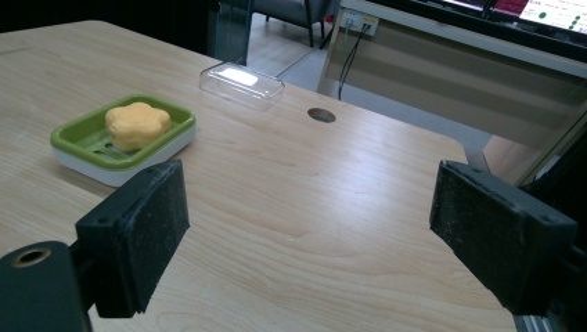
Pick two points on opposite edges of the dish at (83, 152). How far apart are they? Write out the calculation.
Actual size ≈ 13.7 cm
Edge pixels: (66, 166), (188, 111)
Apparent size = √((188 − 66)² + (166 − 111)²) = 134 px
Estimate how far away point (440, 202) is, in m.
0.093
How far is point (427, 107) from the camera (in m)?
1.467
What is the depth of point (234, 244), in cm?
27.0
